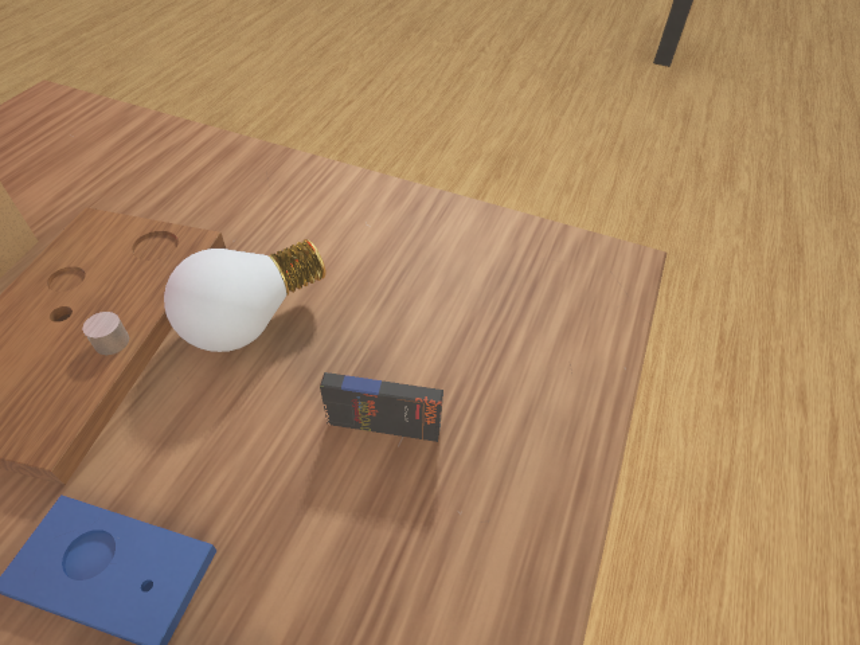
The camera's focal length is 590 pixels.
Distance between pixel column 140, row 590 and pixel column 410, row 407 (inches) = 5.4
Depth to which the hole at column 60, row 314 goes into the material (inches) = 0.3
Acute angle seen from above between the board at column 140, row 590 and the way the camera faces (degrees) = 76
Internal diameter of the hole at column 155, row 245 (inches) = 1.1
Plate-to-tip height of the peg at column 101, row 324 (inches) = 0.6
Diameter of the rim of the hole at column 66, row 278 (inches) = 0.8
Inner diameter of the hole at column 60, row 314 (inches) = 0.5
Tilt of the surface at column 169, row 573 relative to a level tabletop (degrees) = 0
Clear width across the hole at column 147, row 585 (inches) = 0.2
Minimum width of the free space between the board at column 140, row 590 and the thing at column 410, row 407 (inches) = 3.0
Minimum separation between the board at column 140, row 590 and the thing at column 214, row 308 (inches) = 3.5
